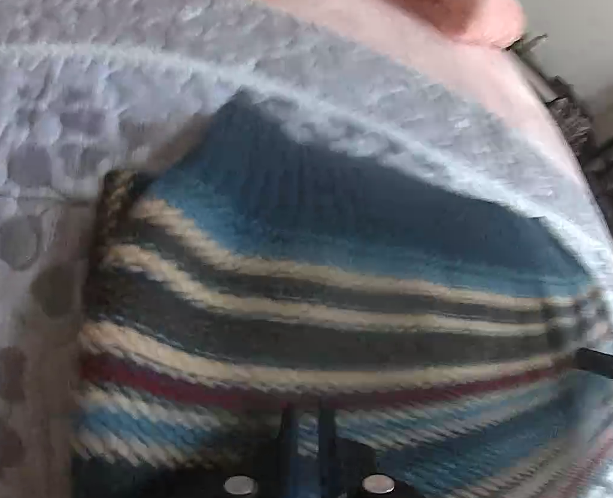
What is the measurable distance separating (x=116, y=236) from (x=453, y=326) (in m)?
0.167

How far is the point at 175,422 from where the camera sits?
0.104 m

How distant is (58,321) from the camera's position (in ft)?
0.398

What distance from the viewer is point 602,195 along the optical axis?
198.8 centimetres

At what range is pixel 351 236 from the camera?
177 millimetres

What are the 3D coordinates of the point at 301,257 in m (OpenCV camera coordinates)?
(-0.002, 0.003, 0.158)

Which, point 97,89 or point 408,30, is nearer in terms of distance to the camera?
point 97,89

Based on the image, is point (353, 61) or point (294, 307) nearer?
point (294, 307)

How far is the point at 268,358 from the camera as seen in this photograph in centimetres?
13.3

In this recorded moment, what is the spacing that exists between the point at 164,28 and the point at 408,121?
0.228 meters

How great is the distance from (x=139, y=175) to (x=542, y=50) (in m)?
2.381

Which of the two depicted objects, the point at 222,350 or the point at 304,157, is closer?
the point at 222,350

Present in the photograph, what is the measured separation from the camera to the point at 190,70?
220mm

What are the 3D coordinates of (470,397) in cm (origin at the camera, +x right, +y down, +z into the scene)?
(8.8, 7.6, 17.0)

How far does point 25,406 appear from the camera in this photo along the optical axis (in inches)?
3.89

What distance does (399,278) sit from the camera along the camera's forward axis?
0.586ft

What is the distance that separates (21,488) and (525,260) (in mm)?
352

